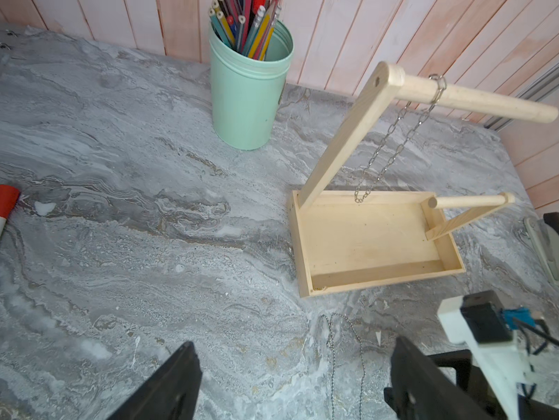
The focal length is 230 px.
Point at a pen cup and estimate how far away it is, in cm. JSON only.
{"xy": [248, 82], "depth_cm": 30.0}
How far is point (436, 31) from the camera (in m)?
0.475
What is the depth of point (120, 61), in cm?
40.8
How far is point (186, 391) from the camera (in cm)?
8.3
